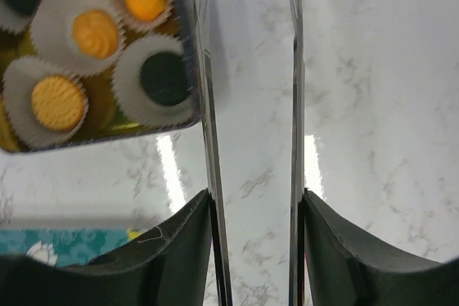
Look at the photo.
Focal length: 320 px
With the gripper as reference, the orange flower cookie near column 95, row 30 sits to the left.
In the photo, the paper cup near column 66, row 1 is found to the left of the gripper.
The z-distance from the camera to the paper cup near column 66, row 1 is 26 cm.
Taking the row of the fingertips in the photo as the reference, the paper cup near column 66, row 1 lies above it.
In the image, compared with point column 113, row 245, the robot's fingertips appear higher.
